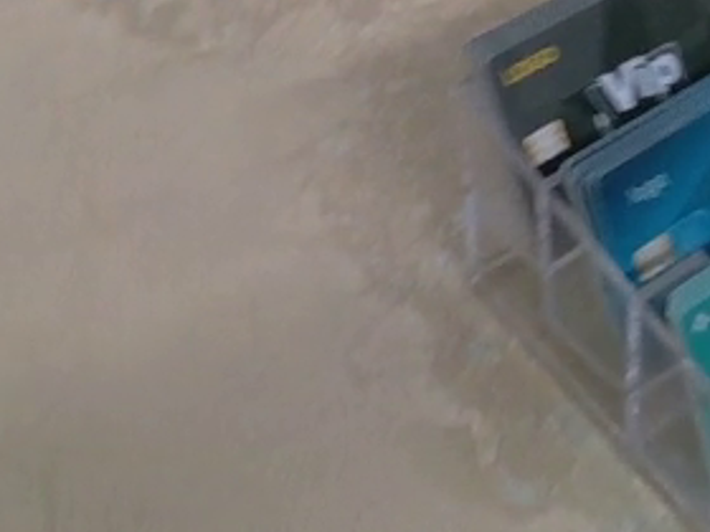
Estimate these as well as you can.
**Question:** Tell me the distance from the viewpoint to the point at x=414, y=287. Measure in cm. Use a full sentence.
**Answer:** The point at x=414, y=287 has a depth from the camera of 29.5 centimeters.

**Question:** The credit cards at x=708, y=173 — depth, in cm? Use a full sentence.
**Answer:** From the lens, the credit cards at x=708, y=173 is about 25.9 centimeters away.

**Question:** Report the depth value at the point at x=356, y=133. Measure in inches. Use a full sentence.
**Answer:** From the viewpoint of this photo, the point at x=356, y=133 is 12.8 inches away.

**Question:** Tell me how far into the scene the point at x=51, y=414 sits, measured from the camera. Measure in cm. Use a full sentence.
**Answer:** The estimated depth of the point at x=51, y=414 from the camera is 26.6 centimeters.

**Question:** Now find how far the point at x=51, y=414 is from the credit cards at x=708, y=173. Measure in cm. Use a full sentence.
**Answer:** distance from the credit cards at x=708, y=173 to the point at x=51, y=414 is roughly 18.2 centimeters

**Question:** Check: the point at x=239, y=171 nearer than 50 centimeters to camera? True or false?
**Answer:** True.

